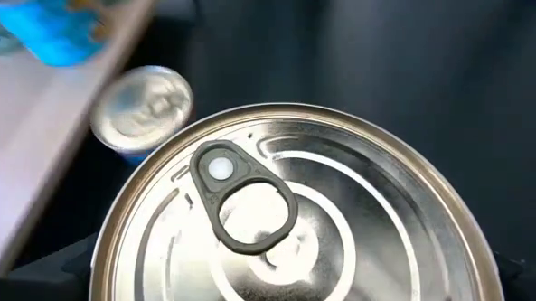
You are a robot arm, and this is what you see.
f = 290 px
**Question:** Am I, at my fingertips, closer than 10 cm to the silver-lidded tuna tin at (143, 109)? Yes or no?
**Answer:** No.

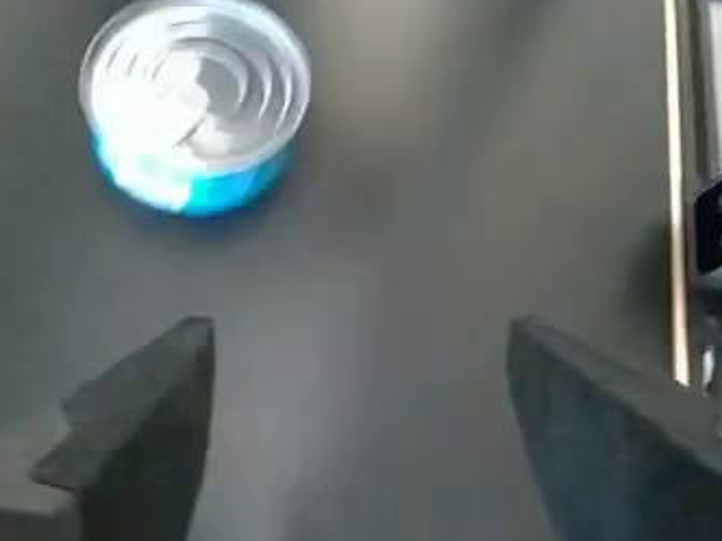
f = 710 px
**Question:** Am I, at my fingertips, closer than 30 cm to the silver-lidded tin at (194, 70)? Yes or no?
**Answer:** Yes.

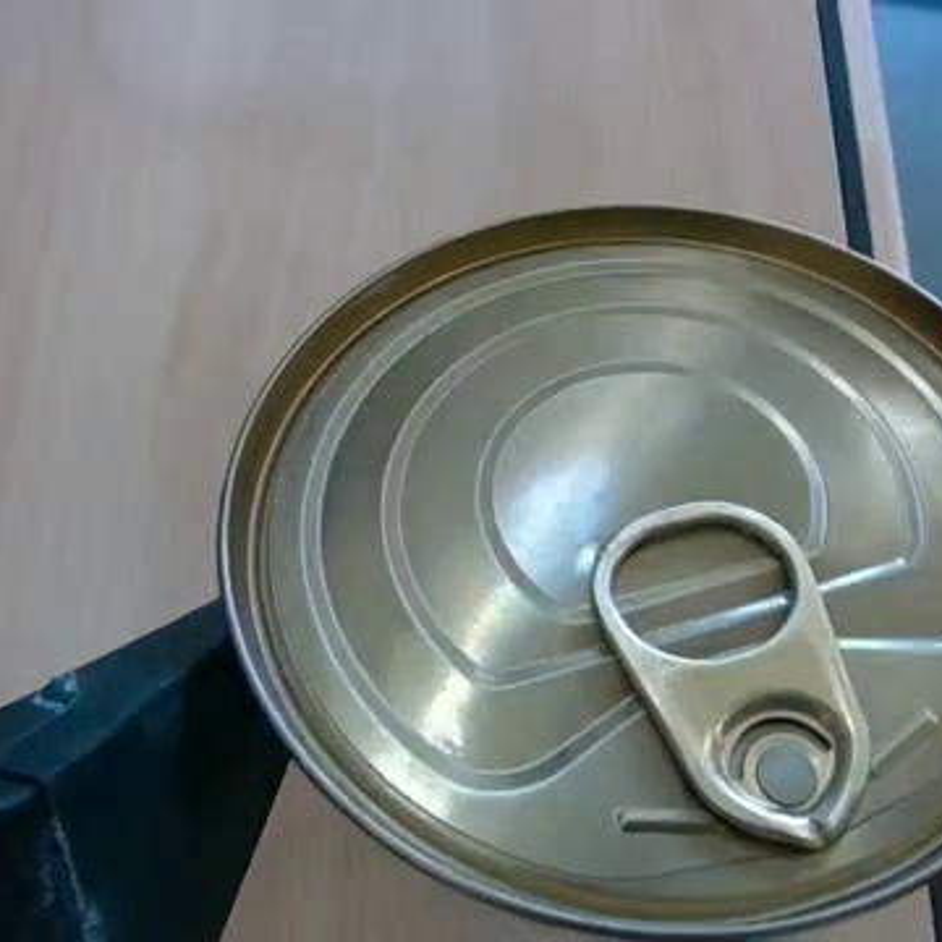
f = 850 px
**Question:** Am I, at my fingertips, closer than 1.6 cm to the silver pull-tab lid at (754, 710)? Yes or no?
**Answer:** No.

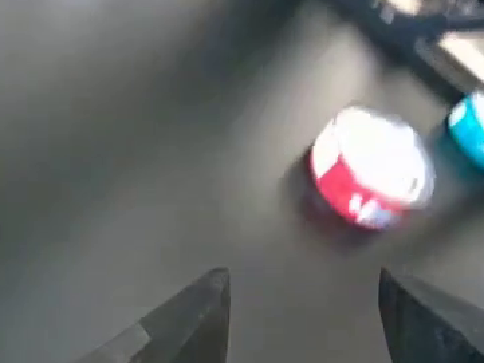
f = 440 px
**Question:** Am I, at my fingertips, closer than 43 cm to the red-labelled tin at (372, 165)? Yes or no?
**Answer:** Yes.

